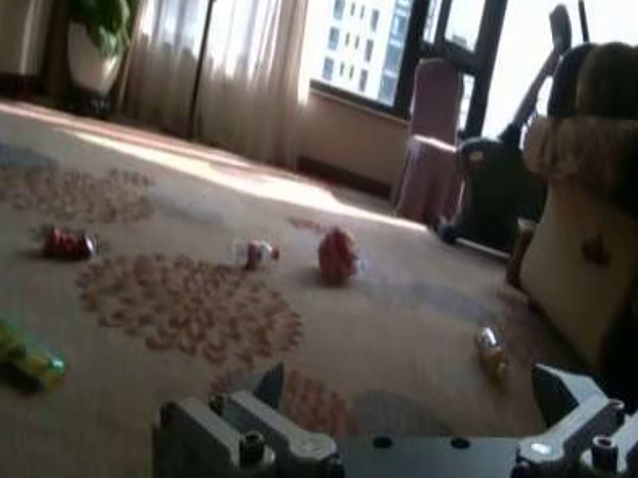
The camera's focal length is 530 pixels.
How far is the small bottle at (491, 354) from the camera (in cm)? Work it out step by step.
Physical span ≈ 16.5 cm
Opposite edges: (483, 328), (500, 379)
Apparent span = √((500 - 483)² + (379 - 328)²) = 54 px
Depth = focal length · physical span / apparent span = 530 · 16.5 / 54 = 161.9 cm
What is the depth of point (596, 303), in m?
1.73
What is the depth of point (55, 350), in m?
0.99
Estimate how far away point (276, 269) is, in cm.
179.3
